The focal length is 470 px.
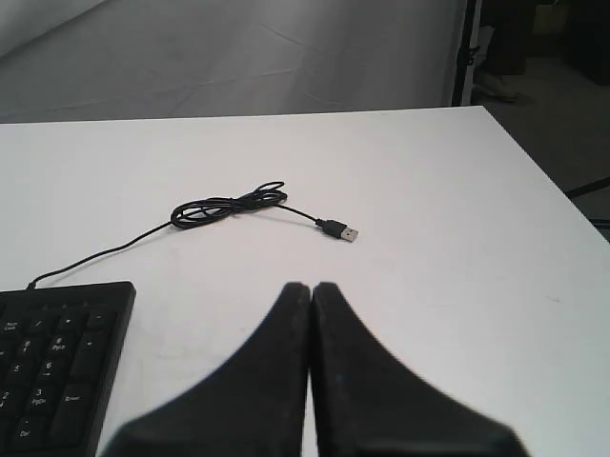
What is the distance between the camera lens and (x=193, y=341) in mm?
340

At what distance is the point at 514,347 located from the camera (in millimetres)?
330

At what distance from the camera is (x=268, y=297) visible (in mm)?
374

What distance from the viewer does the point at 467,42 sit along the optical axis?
1.077 m

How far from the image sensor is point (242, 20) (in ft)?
3.343

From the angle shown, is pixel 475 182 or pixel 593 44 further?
pixel 593 44

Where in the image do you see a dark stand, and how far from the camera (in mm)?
(467, 52), 1081 mm

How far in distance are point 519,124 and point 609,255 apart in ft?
6.623

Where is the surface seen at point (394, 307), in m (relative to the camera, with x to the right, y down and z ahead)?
(0.069, 0.075, 0.363)

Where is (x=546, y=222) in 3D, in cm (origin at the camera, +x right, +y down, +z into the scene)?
(22.9, 1.2, 44.9)

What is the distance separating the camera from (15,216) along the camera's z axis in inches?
18.52

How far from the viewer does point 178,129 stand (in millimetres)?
638

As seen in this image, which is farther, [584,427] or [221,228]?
[221,228]

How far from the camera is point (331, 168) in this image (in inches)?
21.30

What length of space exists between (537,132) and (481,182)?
6.178 ft

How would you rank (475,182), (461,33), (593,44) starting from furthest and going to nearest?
(593,44)
(461,33)
(475,182)

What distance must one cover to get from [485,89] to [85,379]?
8.229ft

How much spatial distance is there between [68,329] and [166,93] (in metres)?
0.856

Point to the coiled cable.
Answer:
(230, 205)
